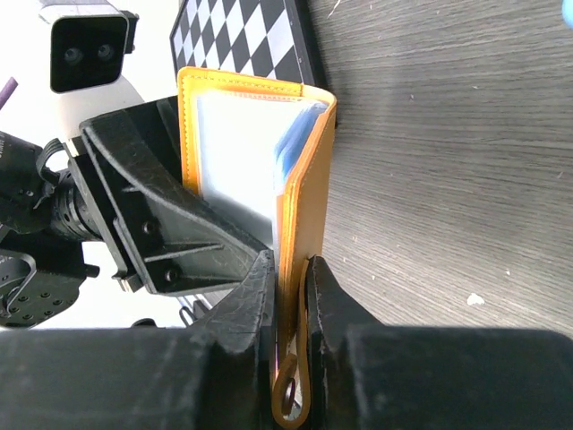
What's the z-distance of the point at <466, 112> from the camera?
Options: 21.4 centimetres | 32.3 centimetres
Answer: 21.4 centimetres
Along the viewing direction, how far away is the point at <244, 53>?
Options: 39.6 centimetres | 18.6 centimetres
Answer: 39.6 centimetres
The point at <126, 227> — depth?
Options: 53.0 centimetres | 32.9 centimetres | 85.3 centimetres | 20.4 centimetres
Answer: 20.4 centimetres
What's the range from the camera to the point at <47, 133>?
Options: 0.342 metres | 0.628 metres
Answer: 0.628 metres
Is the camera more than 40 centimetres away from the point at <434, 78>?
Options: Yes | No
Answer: No
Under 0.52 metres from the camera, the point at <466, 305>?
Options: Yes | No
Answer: Yes
